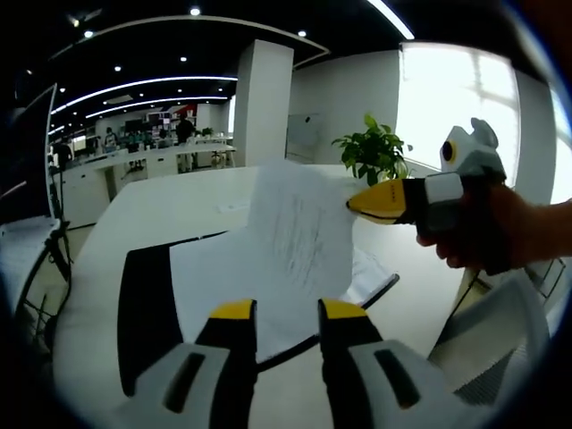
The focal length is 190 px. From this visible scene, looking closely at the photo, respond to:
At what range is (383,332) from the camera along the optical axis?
20.9 cm

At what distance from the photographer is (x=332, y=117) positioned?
9.466ft

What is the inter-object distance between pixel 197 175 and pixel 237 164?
7.411 ft

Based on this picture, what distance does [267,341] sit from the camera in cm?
19.3

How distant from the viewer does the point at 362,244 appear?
1.398 ft

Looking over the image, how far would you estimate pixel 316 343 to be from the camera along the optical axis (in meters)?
0.200

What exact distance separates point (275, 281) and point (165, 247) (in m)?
0.257

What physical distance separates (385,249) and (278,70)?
3158 millimetres

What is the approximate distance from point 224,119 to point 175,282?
7222 mm

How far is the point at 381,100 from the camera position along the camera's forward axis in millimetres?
2120

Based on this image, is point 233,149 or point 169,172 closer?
point 169,172

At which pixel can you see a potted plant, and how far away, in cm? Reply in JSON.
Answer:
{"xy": [374, 152], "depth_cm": 78.9}

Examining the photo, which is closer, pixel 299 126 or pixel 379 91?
pixel 379 91

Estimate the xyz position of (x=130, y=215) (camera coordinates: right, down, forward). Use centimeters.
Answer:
(-50.7, 0.5, 44.9)

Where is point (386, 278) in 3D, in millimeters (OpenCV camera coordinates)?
(180, 118, 297)

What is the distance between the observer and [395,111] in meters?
1.997

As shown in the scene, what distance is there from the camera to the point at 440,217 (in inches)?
4.30

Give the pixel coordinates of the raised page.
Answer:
(299, 224)

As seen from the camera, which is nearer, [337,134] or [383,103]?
[383,103]
